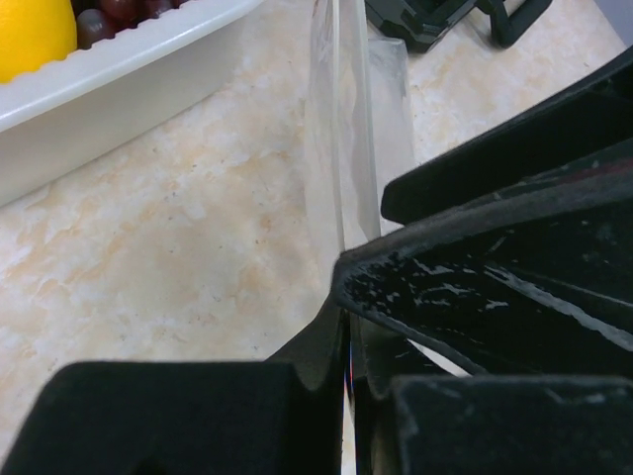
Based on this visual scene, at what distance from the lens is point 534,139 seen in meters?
0.107

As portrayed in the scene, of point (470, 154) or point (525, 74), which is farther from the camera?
point (525, 74)

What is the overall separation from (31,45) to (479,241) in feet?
0.735

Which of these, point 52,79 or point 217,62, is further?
point 217,62

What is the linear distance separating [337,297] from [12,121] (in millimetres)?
172

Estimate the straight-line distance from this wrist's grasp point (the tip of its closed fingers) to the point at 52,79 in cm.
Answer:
16.0

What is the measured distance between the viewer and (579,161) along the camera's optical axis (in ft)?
0.219

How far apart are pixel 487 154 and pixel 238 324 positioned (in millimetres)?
259

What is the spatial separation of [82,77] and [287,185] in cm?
18.9

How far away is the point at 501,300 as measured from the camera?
7.7cm

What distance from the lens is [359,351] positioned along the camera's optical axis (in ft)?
0.286

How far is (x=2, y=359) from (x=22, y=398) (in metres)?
0.028

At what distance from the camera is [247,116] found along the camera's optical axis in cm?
37.1

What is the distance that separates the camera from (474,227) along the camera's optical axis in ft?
0.239

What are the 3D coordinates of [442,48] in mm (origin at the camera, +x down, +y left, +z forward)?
(-198, -133, 438)

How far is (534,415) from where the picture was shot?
31 mm

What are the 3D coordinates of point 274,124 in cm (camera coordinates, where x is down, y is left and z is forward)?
(-9.8, 3.6, 37.5)

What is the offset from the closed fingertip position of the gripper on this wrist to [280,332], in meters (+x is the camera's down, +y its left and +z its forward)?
(0.055, 0.040, 0.190)

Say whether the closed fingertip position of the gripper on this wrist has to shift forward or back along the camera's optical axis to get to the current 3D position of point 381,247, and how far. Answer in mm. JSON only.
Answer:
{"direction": "back", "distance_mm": 62}

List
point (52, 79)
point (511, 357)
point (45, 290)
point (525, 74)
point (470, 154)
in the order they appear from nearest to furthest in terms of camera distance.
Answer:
1. point (511, 357)
2. point (470, 154)
3. point (52, 79)
4. point (45, 290)
5. point (525, 74)

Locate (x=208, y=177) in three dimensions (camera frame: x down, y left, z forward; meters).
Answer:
(-0.048, 0.086, 0.352)

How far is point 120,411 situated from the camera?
0.033 m

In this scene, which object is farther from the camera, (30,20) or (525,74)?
(525,74)

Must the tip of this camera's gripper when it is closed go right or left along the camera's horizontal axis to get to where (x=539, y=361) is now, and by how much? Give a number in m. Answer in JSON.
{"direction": "right", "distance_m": 0.031}

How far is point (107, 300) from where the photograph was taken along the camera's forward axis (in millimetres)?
316

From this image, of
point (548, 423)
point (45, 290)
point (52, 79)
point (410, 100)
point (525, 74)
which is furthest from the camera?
point (525, 74)

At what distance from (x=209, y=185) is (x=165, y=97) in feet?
0.246
